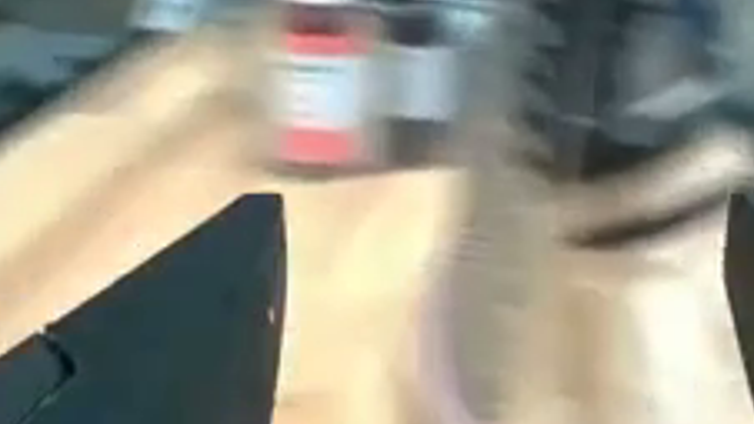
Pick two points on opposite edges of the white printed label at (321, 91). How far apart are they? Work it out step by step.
Actual size ≈ 3.8 cm
Opposite edges: (278, 91), (361, 91)
Size in the image = 361 - 278 = 83 px
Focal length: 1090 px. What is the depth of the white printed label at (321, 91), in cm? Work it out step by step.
Distance from the camera = focal length · actual size / size in the image = 1090 · 3.8 / 83 = 49.9 cm
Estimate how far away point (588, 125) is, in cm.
28.2
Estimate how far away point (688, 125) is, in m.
0.277
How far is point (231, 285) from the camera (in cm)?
8.5
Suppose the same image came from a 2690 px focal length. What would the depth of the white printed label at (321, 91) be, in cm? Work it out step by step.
Distance from the camera = focal length · actual size / size in the image = 2690 · 3.8 / 83 = 123.2 cm
